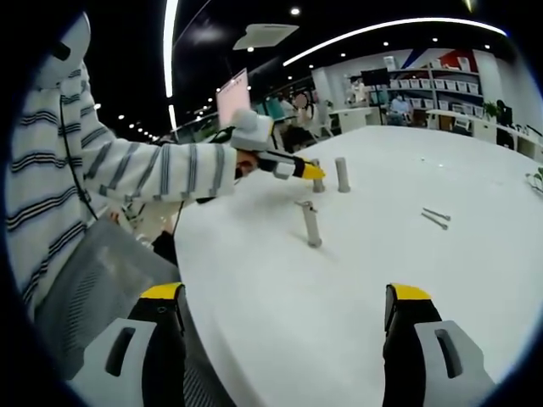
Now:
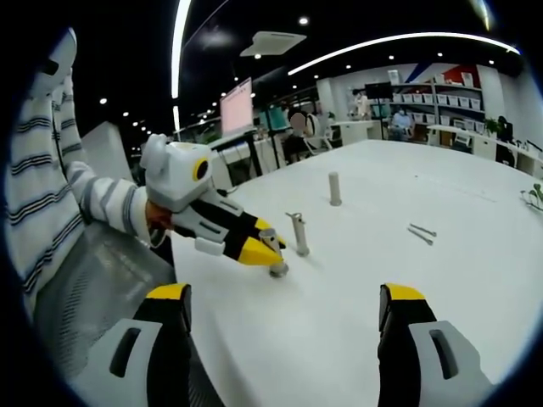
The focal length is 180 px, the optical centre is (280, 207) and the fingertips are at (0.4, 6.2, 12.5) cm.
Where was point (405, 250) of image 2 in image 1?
[420, 236]
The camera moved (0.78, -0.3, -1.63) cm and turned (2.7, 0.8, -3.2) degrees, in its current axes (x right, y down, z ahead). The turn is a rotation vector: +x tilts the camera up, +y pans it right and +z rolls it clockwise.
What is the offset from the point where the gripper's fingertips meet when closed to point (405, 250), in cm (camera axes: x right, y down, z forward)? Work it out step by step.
Same point in image 1: (420, 236)
Lens distortion: too large to triangulate
Estimated depth ~ 20.0 cm
Right of the camera ~ 17.3 cm
Down from the camera ~ 5.9 cm
Offset = (right, down, depth) - fingertips = (17.3, 5.9, 20.0) - (0.4, 6.2, 12.5) = (16.9, -0.3, 7.5) cm
Between the fingers? no
